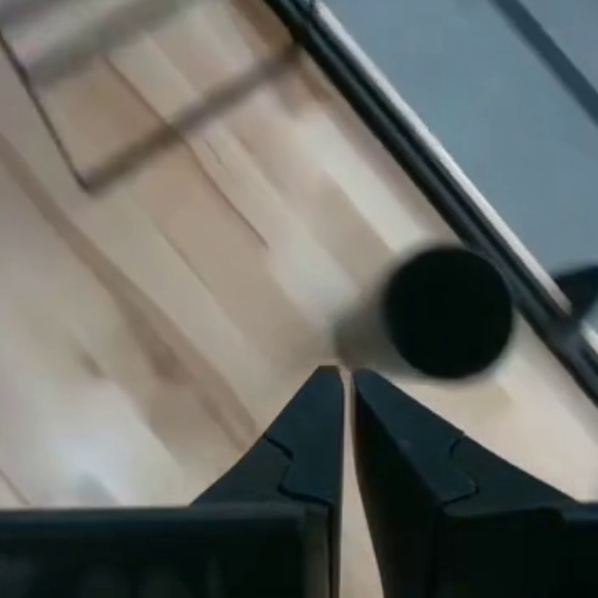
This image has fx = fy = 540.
how far left-right is the black cup at (446, 311) relative to the hand Right by 0.073 metres
0.1 metres forward along the gripper axis — would that still leave it short of the black cup at (446, 311)? Answer yes or no. Yes
